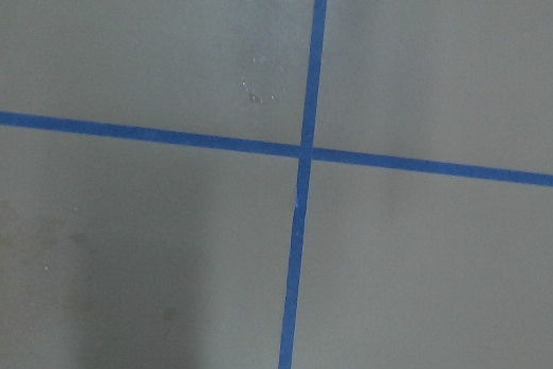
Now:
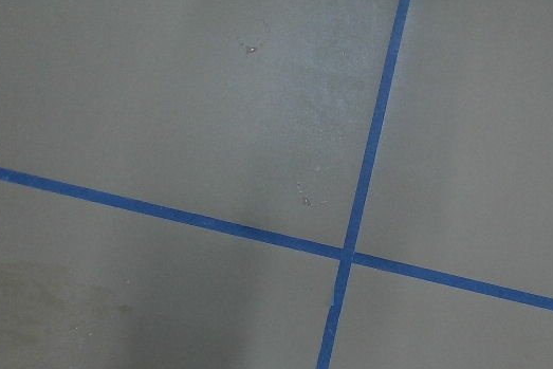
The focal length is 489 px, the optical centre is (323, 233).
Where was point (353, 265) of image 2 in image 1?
[314, 162]
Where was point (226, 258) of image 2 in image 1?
[176, 171]
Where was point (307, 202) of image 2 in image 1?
[255, 99]
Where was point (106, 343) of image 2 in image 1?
[64, 275]
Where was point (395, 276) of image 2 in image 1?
[360, 168]
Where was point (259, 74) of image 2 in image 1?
out of view
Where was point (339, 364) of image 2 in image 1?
[311, 265]
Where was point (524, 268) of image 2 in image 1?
[496, 142]
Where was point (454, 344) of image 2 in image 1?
[427, 230]
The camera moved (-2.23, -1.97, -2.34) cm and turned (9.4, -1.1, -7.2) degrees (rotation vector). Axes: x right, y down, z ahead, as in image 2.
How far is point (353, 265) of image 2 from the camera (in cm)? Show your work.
Match in image 1: (314, 162)
Lens distortion: small
With the camera's turn undone = (314, 162) rotated by (-9.4, 1.1, 7.2) degrees = (327, 243)
Shift in x = 327 - 353 = -26 px
Pixels from centre = 327 - 323 = 4 px
Depth = (focal length · move right - pixels from centre · move ahead) / shift = (489 · (-2.23) - 4 · (-2.34)) / (-26) = (-1090.47 - (-9.36)) / (-26) = -1081.11 / (-26) = 41.6 cm
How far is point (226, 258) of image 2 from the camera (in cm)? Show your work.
Match in image 1: (176, 171)
Lens distortion: small
With the camera's turn undone = (176, 171) rotated by (-9.4, 1.1, 7.2) degrees = (191, 234)
Shift in x = 191 - 226 = -35 px
Pixels from centre = 191 - 323 = -132 px
Depth = (focal length · move right - pixels from centre · move ahead) / shift = (489 · (-2.23) - (-132) · (-2.34)) / (-35) = (-1090.47 - 308.88) / (-35) = -1399.35 / (-35) = 40.0 cm
